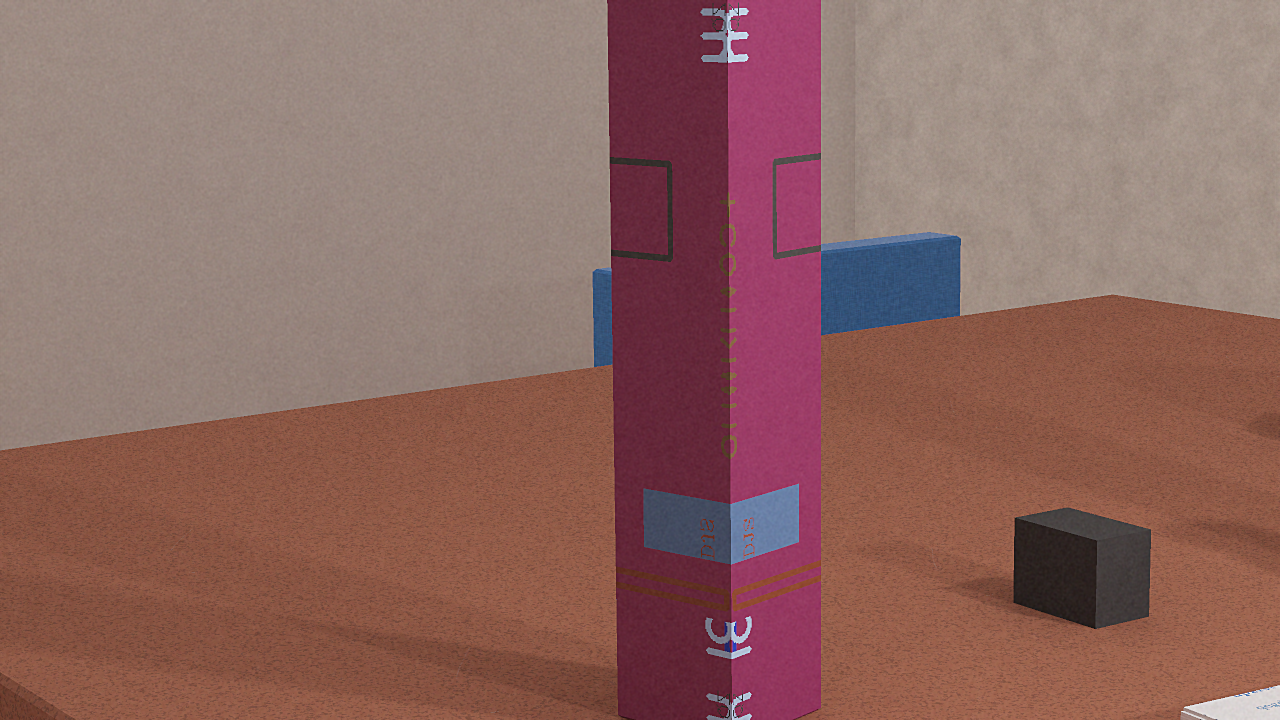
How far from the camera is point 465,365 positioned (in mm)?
4239

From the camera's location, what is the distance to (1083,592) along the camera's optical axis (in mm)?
748

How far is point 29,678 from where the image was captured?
70.9 centimetres

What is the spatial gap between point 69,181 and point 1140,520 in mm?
3056

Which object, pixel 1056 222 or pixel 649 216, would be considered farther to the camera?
pixel 1056 222

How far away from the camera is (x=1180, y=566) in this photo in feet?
2.685

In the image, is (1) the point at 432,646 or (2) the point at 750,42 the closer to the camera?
(2) the point at 750,42

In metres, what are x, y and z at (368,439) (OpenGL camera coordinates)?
(-0.120, -0.035, -1.046)

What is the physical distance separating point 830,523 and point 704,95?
0.305 m

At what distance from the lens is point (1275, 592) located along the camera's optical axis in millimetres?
784

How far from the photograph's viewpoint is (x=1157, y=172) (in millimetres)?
4174

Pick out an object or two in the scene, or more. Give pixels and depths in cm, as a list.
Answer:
- block (1082,567): 74.7 cm

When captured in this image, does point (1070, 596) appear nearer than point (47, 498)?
Yes

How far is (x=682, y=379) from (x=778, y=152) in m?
0.065

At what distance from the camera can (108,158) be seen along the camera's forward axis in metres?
3.758

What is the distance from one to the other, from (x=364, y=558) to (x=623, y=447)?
0.219 metres

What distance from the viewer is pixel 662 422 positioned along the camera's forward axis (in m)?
0.640

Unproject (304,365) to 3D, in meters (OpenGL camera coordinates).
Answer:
(-0.570, -0.009, -4.031)
